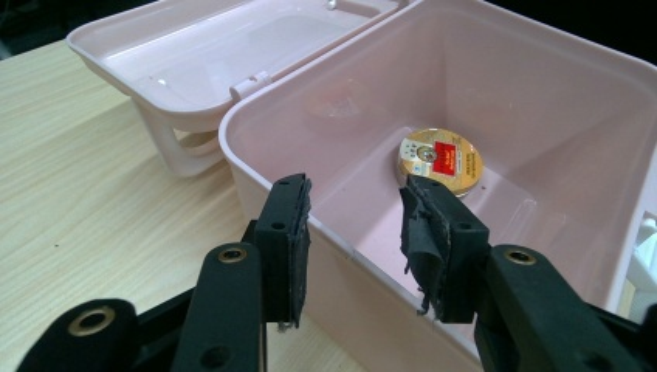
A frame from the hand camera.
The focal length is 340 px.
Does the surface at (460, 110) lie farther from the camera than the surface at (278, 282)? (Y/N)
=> Y.
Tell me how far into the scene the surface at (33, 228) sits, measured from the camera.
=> 24.7 cm.
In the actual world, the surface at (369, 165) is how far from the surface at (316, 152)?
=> 7.8 cm.
